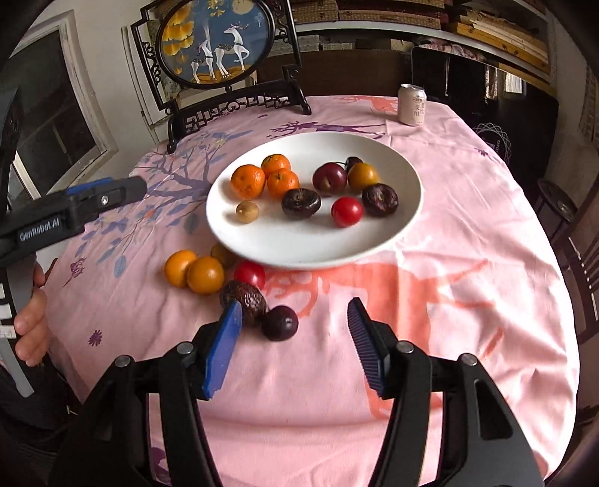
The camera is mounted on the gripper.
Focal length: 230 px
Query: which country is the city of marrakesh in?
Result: marrakesh is in morocco.
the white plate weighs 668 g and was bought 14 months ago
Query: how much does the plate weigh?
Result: 668 g
Query: hey which is further back, the point at x=384, y=381 or the point at x=273, y=398
Tell me briefly.
Result: Farther: the point at x=273, y=398
Query: The point at x=200, y=375 to the point at x=187, y=96, how far in mm? Tell me briefly.
Result: Roughly 1653 millimeters in a straight line.
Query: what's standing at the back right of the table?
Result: it's a drink can.
Query: Measure the straight-line distance from the white plate seen at x=299, y=247 to the tabletop seen at x=468, y=299. In mm, please. Tell me briefly.
Result: Close to 172 millimeters.
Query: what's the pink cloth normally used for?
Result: covering a table
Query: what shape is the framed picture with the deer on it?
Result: it's oval.
